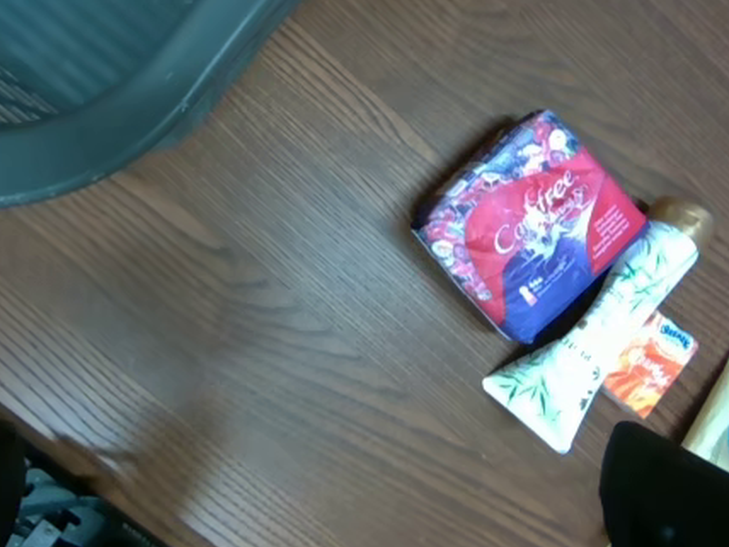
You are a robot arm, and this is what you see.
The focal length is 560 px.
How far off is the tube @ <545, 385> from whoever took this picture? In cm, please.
40.4 cm
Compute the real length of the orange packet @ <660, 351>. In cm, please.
7.3 cm
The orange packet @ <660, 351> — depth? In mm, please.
426 mm
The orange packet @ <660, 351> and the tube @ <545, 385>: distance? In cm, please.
10.4 cm
